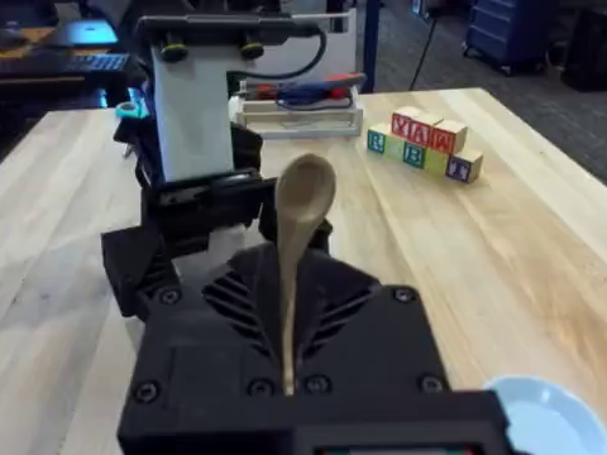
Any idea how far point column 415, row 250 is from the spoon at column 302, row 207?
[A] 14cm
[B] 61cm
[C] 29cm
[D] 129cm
C

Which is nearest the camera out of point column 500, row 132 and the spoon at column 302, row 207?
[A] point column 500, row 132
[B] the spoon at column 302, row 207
B

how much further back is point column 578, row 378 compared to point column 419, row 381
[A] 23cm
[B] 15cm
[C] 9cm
A

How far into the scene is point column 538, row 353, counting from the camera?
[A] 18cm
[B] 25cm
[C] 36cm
C

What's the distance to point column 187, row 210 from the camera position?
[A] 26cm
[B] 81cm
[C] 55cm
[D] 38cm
D

